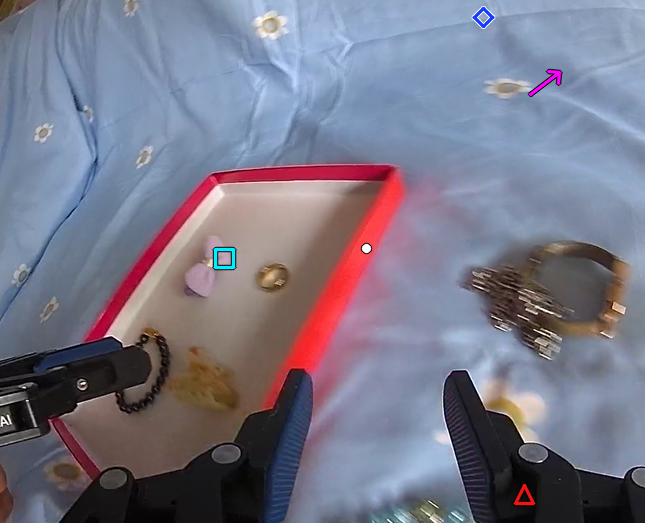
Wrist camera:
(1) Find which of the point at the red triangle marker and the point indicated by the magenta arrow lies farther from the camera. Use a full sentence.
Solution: Of the point at the red triangle marker and the point indicated by the magenta arrow, the more remote from the camera is the point indicated by the magenta arrow.
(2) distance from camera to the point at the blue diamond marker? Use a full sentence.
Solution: In camera coordinates, the point at the blue diamond marker has a depth of 357 mm.
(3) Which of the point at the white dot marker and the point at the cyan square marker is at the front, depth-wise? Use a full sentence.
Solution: Looking at the point at the white dot marker and the point at the cyan square marker, what sits nearer the lens is the point at the white dot marker.
